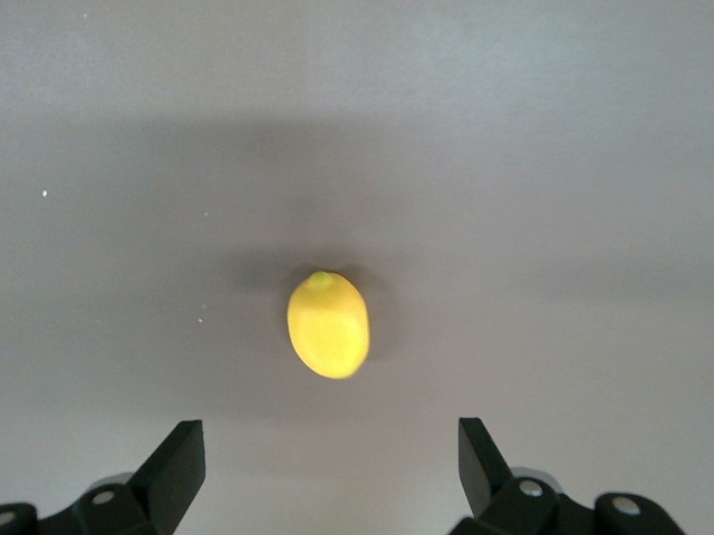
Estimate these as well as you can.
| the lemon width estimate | 6.3 cm |
